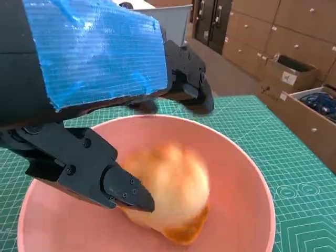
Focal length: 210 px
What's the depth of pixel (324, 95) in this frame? 1386mm.
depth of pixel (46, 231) 157mm.
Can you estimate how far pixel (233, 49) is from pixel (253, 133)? 2189mm.
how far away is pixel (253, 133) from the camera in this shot 388mm.
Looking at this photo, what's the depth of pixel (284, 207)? 267mm.
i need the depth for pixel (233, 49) 2303mm.
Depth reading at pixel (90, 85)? 64mm.
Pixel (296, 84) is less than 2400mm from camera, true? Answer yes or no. Yes.
